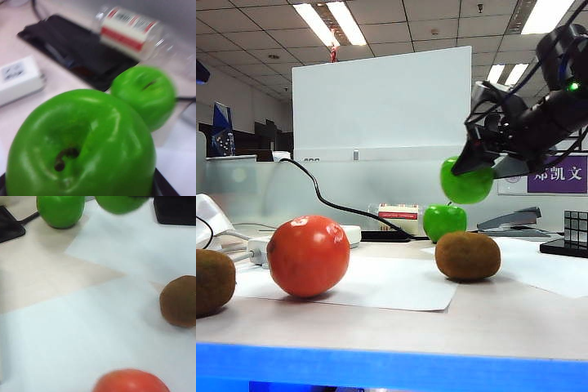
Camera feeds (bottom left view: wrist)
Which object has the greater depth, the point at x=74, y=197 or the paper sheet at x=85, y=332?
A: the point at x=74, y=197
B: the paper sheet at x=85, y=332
A
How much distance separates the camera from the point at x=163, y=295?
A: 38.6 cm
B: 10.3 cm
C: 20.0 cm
A
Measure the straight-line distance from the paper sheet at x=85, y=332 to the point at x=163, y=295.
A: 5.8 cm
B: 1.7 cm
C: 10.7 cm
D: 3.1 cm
C
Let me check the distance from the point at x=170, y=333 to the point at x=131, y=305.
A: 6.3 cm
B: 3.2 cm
A
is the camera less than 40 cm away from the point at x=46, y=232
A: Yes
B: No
B
